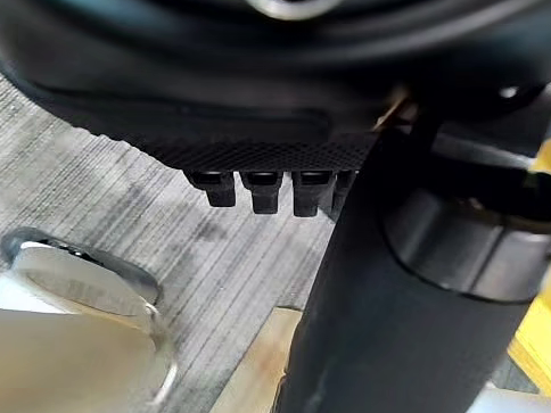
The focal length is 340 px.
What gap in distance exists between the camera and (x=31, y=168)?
1.512 feet

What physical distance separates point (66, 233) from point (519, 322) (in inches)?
19.78

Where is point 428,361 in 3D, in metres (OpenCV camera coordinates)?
(0.031, 0.031, 0.067)

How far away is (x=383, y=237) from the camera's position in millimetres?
64

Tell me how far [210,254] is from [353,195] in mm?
460

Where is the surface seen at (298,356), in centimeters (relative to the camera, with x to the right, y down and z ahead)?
(0.6, 3.9, 8.7)

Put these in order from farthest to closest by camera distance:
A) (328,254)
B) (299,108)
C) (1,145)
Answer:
(1,145) > (328,254) > (299,108)

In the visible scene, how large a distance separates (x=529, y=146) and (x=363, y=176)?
2.8 cm

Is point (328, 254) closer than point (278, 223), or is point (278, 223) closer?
point (328, 254)

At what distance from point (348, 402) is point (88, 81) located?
0.080 metres

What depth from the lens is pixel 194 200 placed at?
516mm

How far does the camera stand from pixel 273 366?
0.497 metres

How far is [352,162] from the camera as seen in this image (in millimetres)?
95

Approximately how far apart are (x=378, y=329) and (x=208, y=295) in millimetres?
460

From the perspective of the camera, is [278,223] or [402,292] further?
[278,223]

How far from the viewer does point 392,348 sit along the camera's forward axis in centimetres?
6.8

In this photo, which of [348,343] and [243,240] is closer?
[348,343]

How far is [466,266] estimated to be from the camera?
0.191 feet

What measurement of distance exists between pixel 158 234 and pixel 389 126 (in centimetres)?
46.7

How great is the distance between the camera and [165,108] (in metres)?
0.060

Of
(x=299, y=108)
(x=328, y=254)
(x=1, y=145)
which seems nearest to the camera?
(x=299, y=108)

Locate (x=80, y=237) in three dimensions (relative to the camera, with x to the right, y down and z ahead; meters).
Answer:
(-0.252, 0.041, 0.459)

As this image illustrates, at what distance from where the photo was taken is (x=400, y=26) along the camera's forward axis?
4.6 centimetres
